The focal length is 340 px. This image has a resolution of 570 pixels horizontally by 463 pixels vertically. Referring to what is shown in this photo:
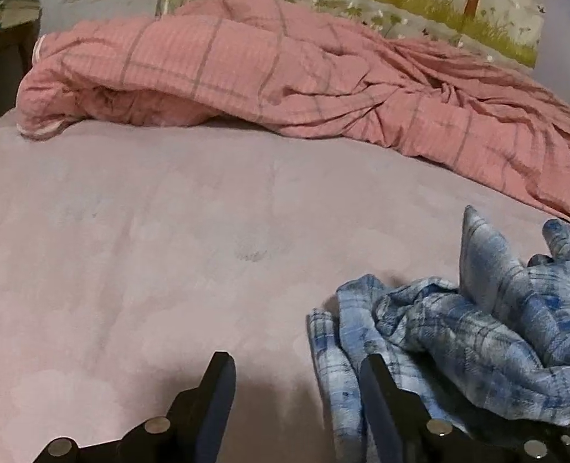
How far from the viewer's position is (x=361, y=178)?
492 millimetres

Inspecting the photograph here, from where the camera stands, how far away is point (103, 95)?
1.624ft

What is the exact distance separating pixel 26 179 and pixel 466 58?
0.942 m

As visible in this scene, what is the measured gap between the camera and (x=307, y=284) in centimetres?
28.9

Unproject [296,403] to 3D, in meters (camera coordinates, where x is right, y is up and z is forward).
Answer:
(0.007, -0.108, 0.195)

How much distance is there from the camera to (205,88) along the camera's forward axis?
1.603 ft

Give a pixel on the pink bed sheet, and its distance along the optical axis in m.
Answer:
(102,292), 0.235 m

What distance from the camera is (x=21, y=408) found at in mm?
138

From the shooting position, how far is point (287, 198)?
1.319ft

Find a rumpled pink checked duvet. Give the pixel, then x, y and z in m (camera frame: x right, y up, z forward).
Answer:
[296, 81], at (0.019, 0.266, 0.562)

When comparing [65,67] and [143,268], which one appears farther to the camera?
[65,67]

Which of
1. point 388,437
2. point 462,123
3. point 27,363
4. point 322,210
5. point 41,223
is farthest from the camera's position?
point 462,123

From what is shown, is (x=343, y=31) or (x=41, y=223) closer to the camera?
(x=41, y=223)

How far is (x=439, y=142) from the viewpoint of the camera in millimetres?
590

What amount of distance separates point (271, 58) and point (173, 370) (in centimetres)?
50.8

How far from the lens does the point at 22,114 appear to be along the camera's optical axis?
1.366 feet

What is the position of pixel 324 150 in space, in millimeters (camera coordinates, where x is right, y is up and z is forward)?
(64, 135, 554)

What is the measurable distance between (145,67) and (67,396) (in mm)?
455

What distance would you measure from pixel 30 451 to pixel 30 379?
49 millimetres

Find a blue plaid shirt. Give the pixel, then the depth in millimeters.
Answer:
[490, 341], 140 millimeters
